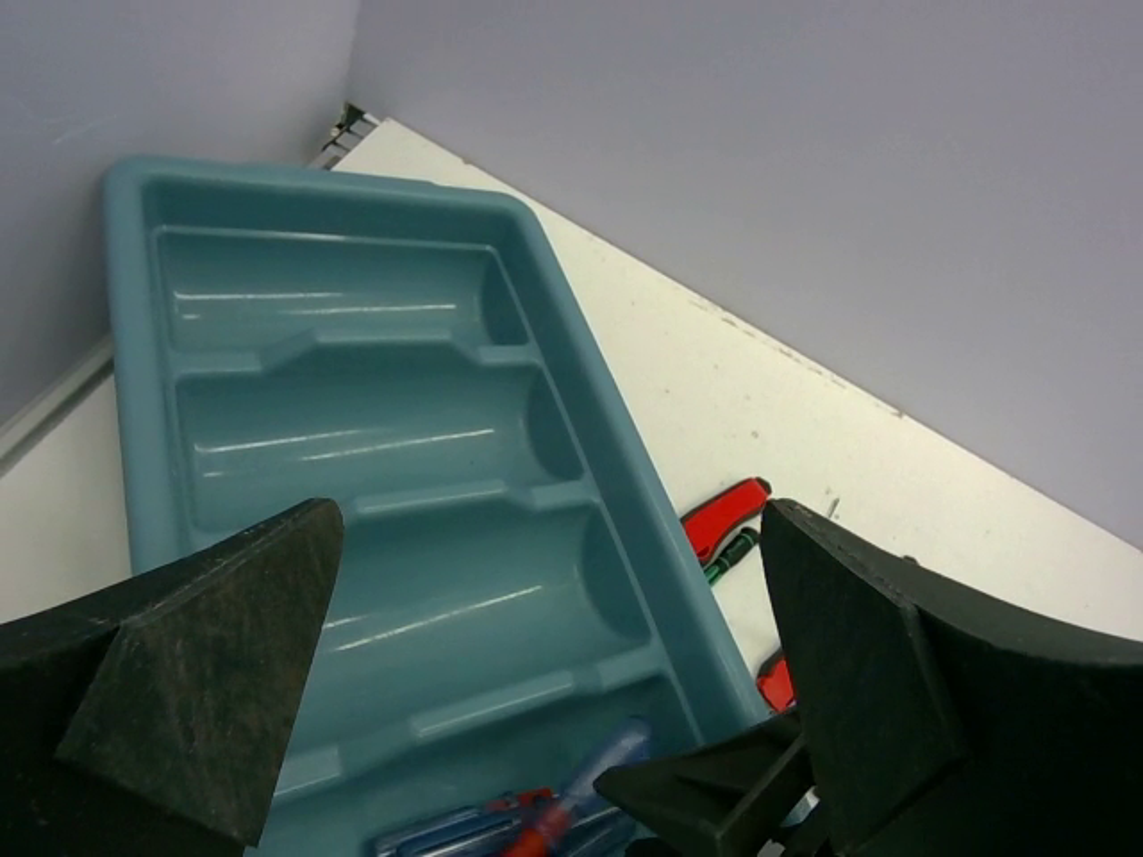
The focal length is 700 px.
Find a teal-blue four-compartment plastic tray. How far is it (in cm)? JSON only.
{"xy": [359, 340], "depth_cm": 43.6}
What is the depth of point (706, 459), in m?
0.624
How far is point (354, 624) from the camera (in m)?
0.404
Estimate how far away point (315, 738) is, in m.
0.366
